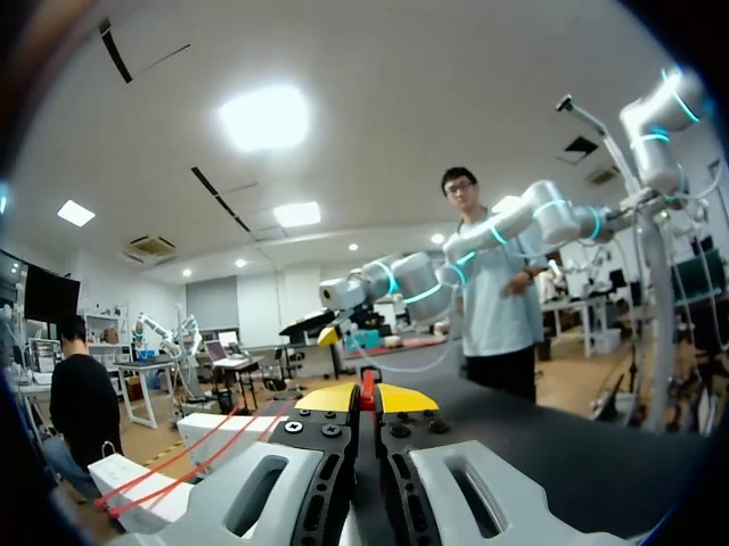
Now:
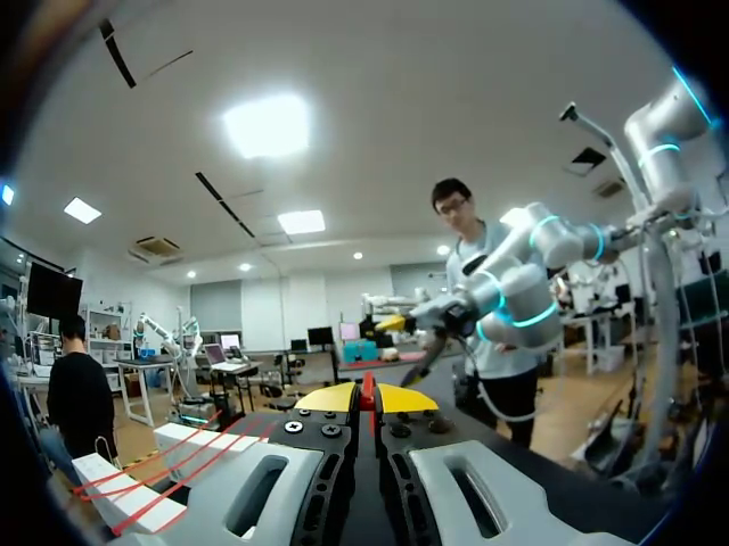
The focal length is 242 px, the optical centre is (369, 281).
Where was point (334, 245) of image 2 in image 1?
[329, 237]
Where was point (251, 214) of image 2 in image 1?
[246, 208]
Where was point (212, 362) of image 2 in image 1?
[213, 359]
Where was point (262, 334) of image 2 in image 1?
[260, 330]
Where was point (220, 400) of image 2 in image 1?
[223, 397]
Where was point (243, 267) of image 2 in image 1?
[238, 263]
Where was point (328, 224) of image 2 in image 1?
[324, 216]
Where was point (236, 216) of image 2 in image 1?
[232, 211]
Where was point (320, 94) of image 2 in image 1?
[318, 86]
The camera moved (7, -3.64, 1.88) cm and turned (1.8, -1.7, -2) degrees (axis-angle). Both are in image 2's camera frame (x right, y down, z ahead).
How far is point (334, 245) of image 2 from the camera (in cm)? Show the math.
Match in image 1: (329, 237)
Lens distortion: small
Corrected for the turn = (329, 237) rotated by (-1.8, 1.7, 2) degrees = (338, 244)
Shift in x = 338 - 334 = 4 px, too small to triangulate
Depth by eye: about 398.8 cm
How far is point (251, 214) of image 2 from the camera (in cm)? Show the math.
Match in image 1: (246, 208)
Lens distortion: too large to triangulate
Depth by eye: about 278.6 cm
